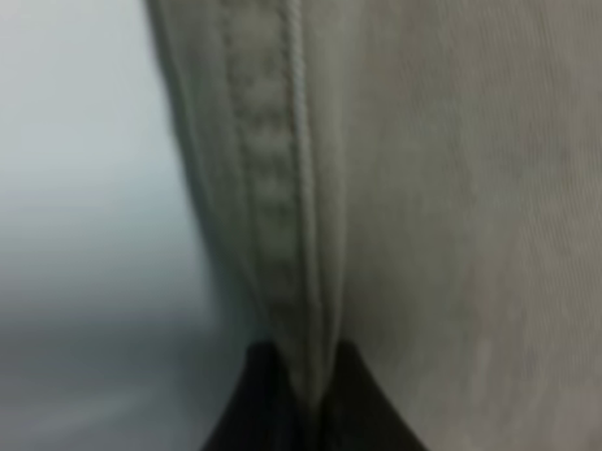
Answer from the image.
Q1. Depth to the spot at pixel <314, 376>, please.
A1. Looks like 4.2 inches.

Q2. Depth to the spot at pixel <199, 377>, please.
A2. Looks like 4.8 inches.

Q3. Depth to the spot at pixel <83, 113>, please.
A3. Looks like 4.0 inches.

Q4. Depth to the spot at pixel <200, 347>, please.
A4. Looks like 4.8 inches.

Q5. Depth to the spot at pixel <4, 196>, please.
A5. Looks like 4.0 inches.

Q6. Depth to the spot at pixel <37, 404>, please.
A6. Looks like 4.5 inches.

